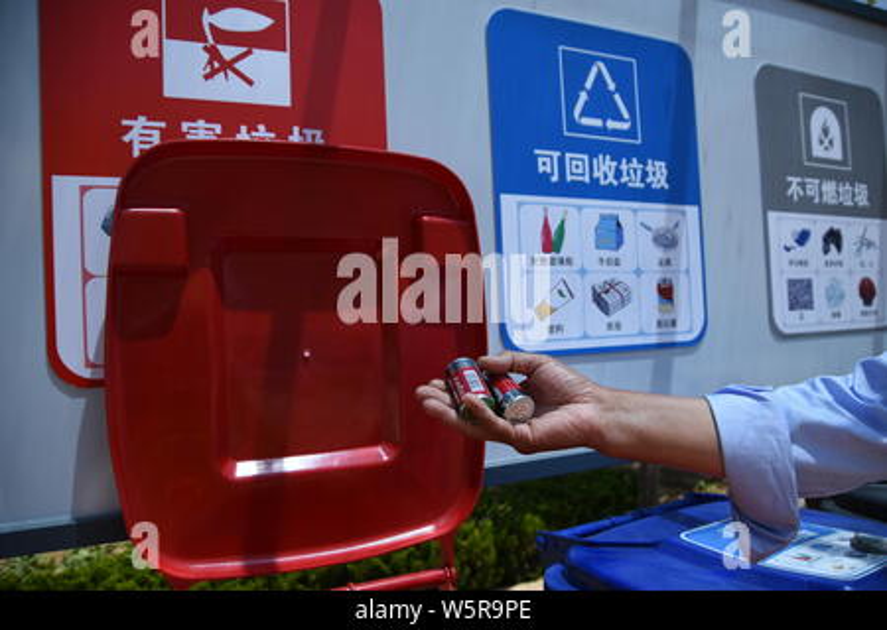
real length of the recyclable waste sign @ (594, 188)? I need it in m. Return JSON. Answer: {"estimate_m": 0.52}
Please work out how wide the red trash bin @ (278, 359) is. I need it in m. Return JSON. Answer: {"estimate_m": 0.55}
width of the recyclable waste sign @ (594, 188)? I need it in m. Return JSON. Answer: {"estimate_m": 0.32}
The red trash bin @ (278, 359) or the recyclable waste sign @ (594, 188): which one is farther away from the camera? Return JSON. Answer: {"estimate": "recyclable waste sign"}
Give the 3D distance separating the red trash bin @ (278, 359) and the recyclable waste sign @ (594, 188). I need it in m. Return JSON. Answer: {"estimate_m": 0.58}
